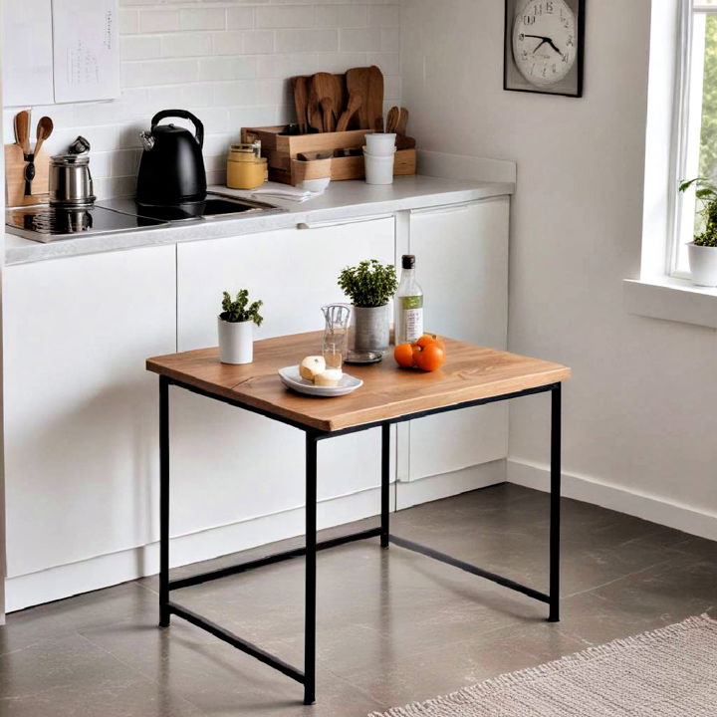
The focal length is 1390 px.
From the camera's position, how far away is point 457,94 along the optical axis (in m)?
5.04

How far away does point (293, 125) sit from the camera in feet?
16.3

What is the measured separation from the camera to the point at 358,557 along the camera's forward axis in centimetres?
435

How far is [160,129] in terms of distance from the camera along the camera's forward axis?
14.5 ft

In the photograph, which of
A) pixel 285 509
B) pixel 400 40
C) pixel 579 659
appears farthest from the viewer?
pixel 400 40

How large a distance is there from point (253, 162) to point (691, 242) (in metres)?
1.49

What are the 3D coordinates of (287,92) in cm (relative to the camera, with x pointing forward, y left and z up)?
(497, 26, 96)

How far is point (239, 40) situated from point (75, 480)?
1719 mm

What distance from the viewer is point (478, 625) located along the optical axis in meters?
3.86

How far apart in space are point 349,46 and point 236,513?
6.02 ft

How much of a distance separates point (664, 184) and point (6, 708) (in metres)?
2.60

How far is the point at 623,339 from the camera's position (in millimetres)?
4637

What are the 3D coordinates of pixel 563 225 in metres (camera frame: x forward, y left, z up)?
(4.76, -0.70, 0.46)

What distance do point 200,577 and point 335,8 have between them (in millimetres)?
2202

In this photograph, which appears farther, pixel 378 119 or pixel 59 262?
pixel 378 119

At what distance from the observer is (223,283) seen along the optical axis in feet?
13.6

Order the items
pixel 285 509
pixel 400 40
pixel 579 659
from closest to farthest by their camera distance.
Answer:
pixel 579 659
pixel 285 509
pixel 400 40

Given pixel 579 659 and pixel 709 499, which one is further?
pixel 709 499

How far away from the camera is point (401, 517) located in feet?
15.5

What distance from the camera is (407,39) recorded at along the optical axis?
205 inches

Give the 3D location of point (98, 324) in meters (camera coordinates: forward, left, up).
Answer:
(3.89, 0.73, 0.10)

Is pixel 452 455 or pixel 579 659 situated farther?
pixel 452 455

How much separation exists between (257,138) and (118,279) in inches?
44.6
